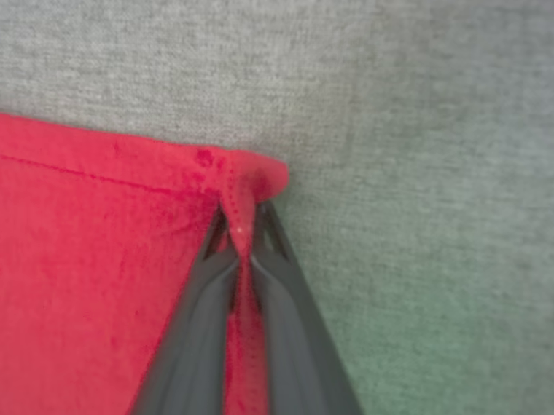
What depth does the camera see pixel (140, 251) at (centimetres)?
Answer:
9.4 cm
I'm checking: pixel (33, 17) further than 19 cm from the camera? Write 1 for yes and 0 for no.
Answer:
0
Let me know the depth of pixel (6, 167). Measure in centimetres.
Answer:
9.3 cm
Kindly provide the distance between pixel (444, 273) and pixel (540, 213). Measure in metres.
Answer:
0.026 m
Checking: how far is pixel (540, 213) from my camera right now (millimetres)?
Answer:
90 mm
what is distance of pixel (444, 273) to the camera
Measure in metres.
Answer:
0.094 m
